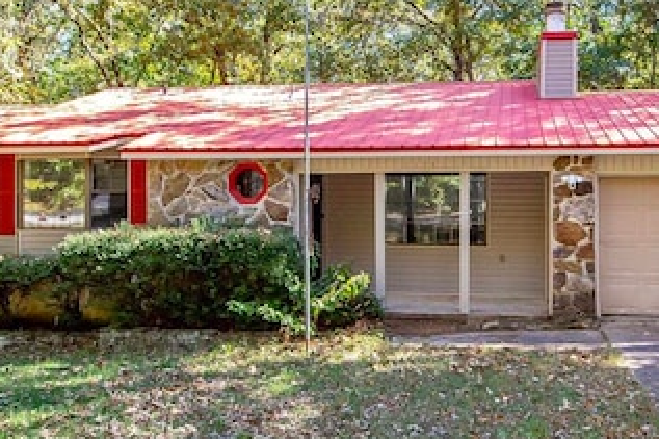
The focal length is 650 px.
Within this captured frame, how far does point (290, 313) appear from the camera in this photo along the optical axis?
7.76 meters

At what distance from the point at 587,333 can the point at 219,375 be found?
3.95 meters

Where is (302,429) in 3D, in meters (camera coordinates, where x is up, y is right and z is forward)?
(-1.43, -0.15, 4.59)

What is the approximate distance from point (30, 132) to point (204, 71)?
11311 mm

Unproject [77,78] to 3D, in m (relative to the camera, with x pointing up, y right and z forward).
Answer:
(4.20, -7.19, 20.77)

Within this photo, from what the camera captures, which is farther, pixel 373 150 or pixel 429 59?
pixel 429 59

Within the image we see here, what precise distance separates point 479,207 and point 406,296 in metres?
1.84

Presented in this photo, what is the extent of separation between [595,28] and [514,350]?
37.8ft

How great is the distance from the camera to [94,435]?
15.8 ft

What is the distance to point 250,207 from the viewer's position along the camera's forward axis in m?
9.07

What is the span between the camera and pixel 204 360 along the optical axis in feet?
22.7

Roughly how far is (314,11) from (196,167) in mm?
9728

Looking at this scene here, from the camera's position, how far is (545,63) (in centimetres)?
1006

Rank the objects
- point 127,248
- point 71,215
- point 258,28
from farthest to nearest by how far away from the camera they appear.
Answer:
point 258,28 → point 71,215 → point 127,248

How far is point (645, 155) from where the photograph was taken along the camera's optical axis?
286 inches

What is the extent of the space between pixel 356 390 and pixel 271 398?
2.21 ft

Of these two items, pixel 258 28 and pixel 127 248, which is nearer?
pixel 127 248

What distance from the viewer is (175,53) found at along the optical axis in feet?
57.6

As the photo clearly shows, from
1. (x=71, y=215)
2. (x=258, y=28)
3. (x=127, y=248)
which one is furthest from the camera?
(x=258, y=28)

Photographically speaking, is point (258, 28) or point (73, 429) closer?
point (73, 429)

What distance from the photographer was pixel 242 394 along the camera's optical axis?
221 inches

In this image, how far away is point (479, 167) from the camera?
7970mm

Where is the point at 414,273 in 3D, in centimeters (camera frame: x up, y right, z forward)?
(-86, 140, 1035)
